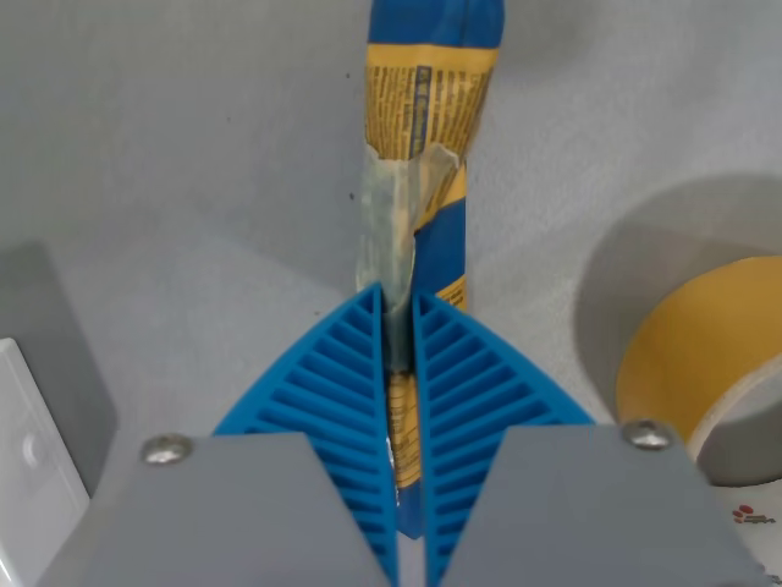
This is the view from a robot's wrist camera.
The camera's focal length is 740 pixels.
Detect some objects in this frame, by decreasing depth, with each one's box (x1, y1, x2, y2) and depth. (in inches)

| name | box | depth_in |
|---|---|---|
| white plastic object | [0, 339, 89, 587] | 8.1 |
| yellow tape roll | [616, 257, 782, 457] | 7.9 |

